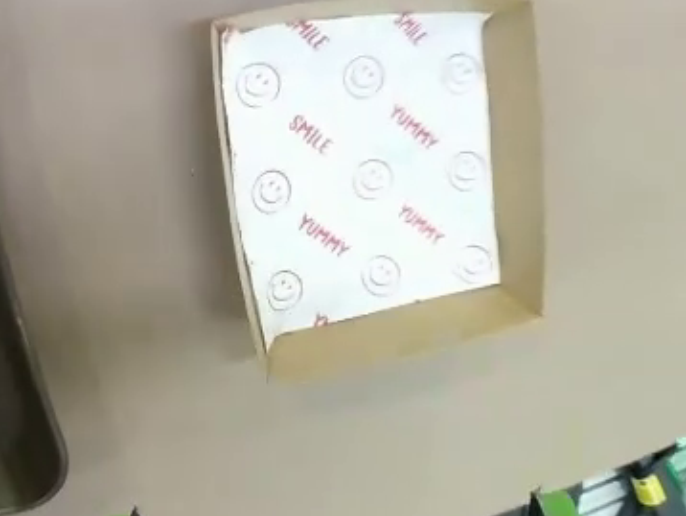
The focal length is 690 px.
What's the z-distance of the surface at (322, 73) from the camera in cm? Roughly is fine. Number only.
28
If I'm looking through this camera, how far away is the surface at (204, 382) in cm? Roughly is fine. Number only.
30
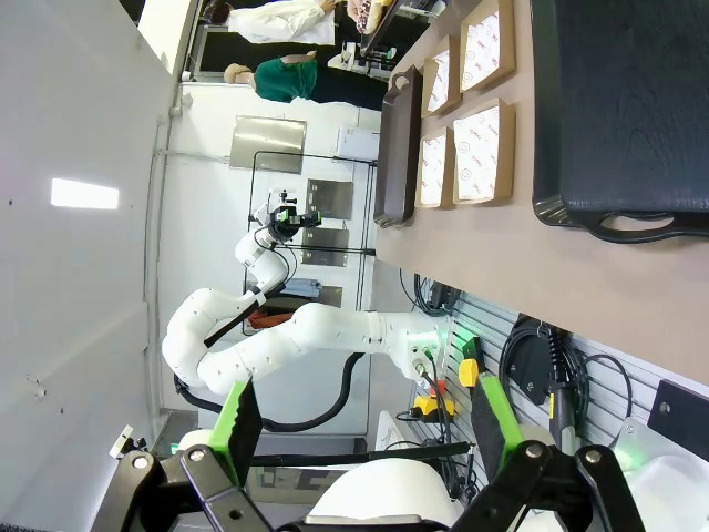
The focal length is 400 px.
What's the z-distance of the surface at (363, 217) from the camera in cm? Roughly is fine. Number only.
440
If I'm looking through this camera, how far away is the surface at (195, 278) in cm? Roughly is fine. Number only.
406
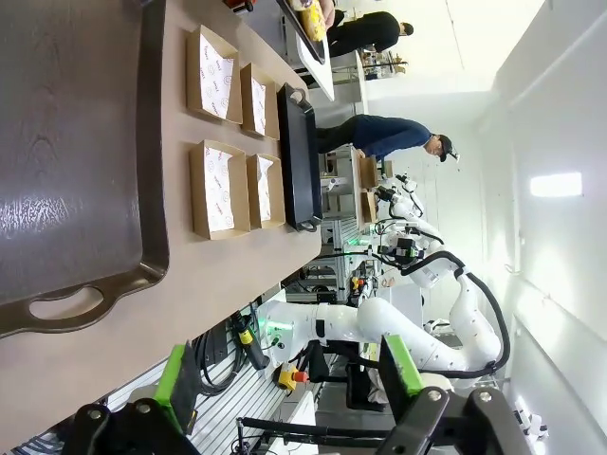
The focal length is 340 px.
What's the z-distance of the surface at (337, 419) from the camera in cm? Roughly is fine. Number only.
348
If I'm looking through this camera, how far away is the surface at (146, 363) in cm? Roughly is fine. Number only.
36
